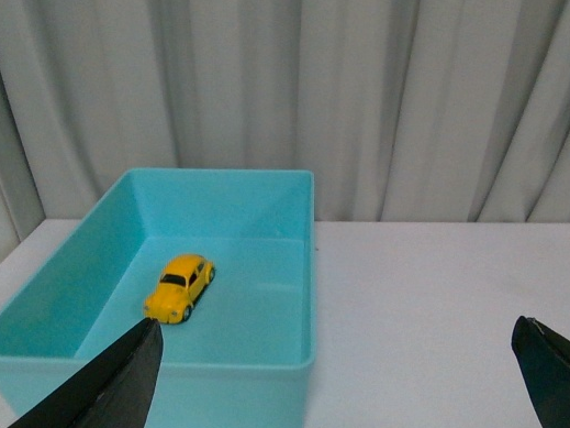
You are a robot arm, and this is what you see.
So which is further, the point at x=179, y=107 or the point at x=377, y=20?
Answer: The point at x=179, y=107
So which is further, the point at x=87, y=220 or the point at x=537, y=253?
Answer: The point at x=537, y=253
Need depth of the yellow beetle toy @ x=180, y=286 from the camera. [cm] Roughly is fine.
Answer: 45cm
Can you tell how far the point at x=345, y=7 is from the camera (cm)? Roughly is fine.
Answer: 48cm
